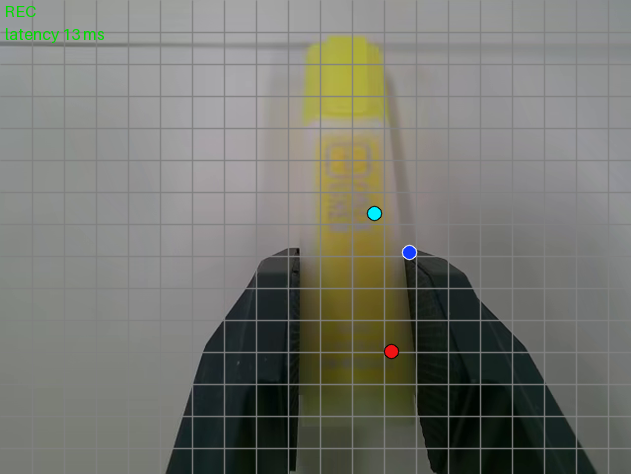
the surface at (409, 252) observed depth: 0.087 metres
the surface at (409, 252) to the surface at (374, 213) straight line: 0.012 metres
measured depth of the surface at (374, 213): 0.090 metres
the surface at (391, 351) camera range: 0.077 metres
